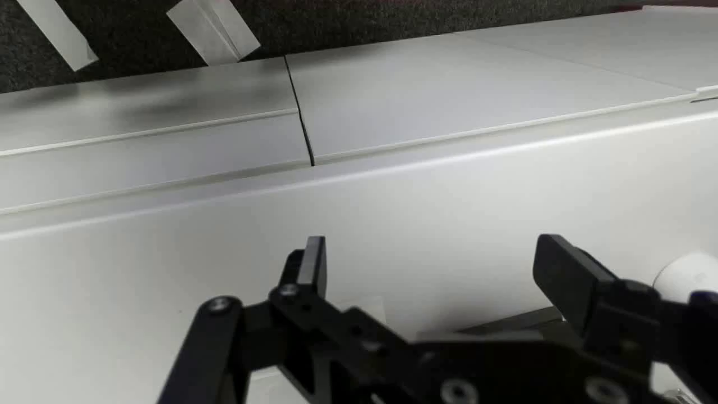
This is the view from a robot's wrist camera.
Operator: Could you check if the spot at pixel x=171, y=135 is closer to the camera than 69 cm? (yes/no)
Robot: Yes.
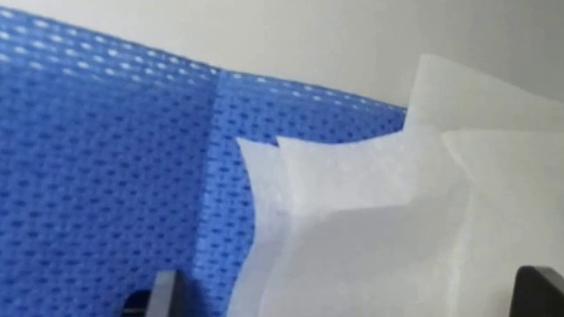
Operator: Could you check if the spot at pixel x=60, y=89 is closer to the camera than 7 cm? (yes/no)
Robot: No.
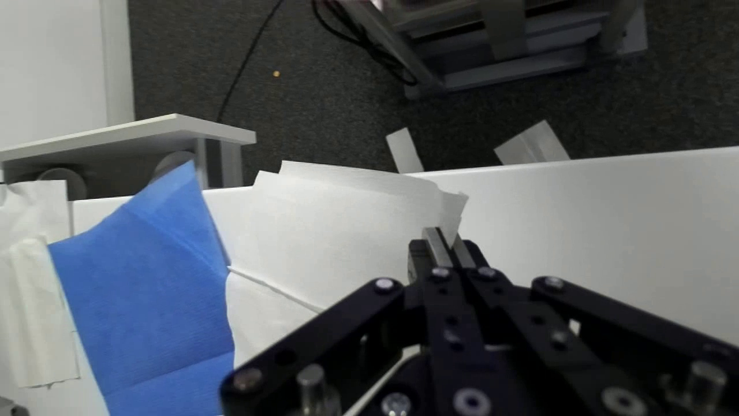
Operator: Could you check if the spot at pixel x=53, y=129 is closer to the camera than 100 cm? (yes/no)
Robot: No.
